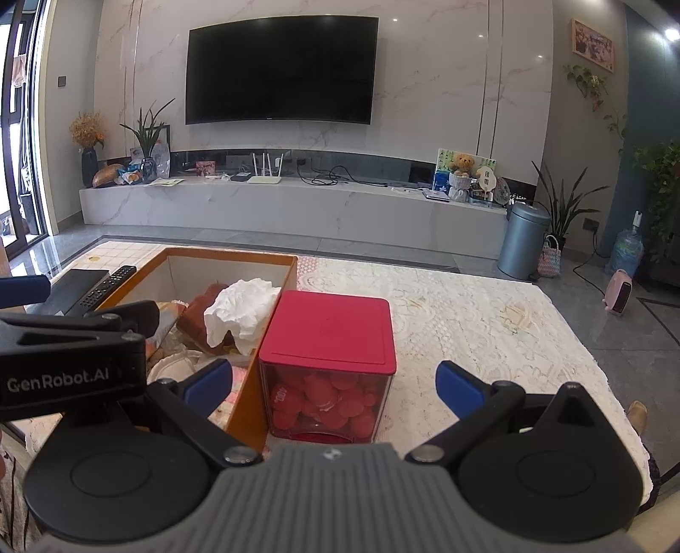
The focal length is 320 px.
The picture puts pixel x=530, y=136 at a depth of 1.61 m.
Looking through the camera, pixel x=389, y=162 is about 1.85 m away.
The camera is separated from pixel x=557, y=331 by 0.50 m.
